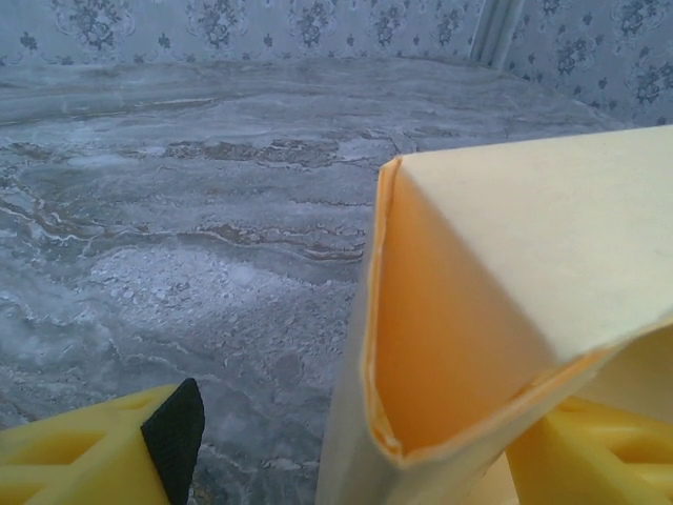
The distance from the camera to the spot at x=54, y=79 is 14 in.
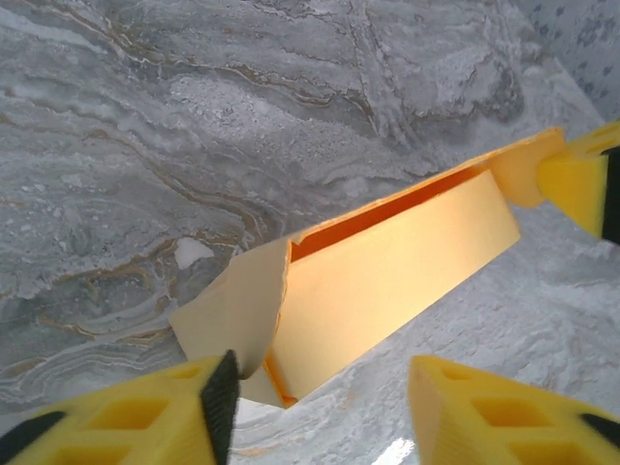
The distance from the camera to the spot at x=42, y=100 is 9 in.
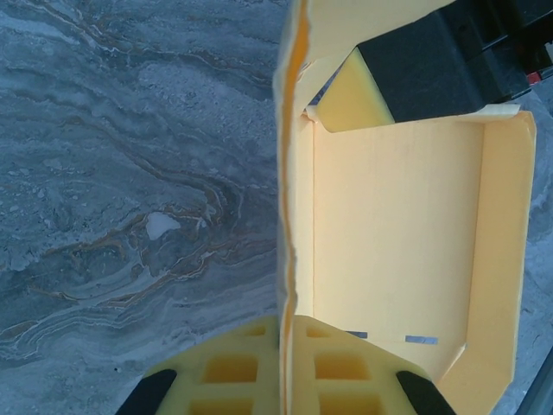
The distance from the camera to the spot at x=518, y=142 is 7 in.
